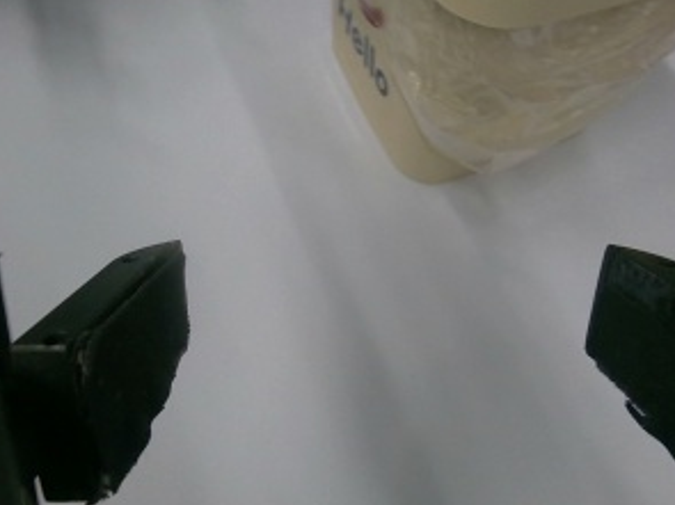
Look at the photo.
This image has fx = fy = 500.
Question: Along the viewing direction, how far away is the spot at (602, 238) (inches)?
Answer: 11.6 in

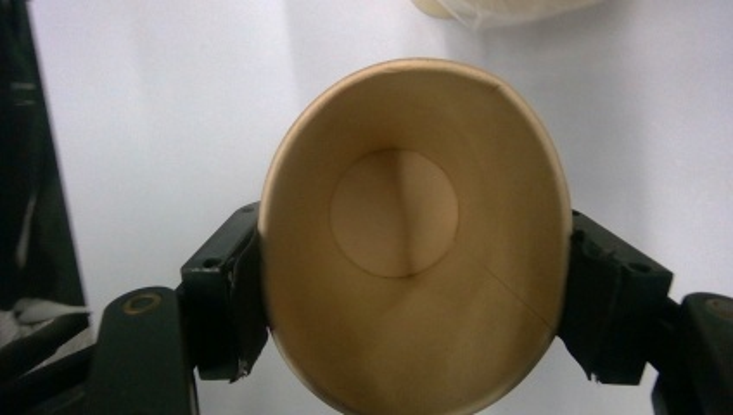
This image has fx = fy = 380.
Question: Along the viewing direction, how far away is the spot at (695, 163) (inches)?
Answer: 8.4 in

